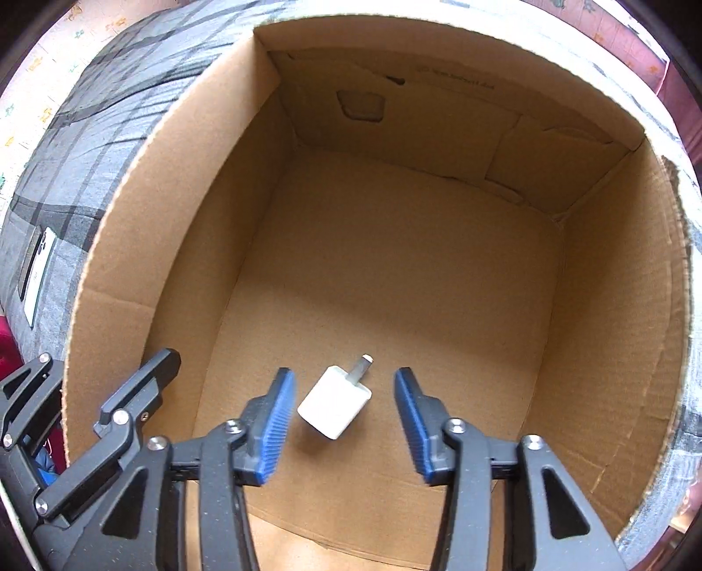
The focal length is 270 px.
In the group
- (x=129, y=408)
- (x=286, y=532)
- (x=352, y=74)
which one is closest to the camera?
(x=129, y=408)

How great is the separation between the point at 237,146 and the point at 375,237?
0.328 feet

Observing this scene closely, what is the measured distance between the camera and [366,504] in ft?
0.458

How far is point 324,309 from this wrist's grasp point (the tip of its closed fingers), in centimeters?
4.9

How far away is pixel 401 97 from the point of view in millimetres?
117

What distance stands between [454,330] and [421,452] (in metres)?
0.093

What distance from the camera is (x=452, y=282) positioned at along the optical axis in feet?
0.510

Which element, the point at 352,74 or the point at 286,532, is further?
the point at 286,532

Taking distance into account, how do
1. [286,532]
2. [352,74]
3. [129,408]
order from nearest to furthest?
[129,408] < [352,74] < [286,532]

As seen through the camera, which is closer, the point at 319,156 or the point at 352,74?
the point at 352,74

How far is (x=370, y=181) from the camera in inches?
6.78

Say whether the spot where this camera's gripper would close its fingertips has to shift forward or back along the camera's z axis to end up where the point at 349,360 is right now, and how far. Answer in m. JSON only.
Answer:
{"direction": "forward", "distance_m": 0.027}

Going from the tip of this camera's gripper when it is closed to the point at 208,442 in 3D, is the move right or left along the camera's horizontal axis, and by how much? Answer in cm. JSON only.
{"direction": "left", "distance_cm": 4.4}

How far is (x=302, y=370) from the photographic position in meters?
0.158

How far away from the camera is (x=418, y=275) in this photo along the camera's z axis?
0.520 feet

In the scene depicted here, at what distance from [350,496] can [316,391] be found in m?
0.082

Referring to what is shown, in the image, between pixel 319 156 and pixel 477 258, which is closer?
pixel 477 258

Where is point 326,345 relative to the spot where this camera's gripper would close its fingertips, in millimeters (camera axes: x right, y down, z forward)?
(-13, -12, 30)

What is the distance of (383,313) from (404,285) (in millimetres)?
21

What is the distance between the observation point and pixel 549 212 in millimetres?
148

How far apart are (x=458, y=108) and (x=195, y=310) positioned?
18.5 centimetres

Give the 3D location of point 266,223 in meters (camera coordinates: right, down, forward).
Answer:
(-0.055, -0.056, 0.176)

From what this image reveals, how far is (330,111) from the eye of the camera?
0.143 meters

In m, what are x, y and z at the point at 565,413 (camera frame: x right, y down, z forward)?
(0.115, 0.057, 0.098)

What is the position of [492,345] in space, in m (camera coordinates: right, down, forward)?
(0.088, 0.024, 0.146)

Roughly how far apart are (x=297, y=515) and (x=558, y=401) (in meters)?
0.180

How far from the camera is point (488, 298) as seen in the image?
5.93 inches
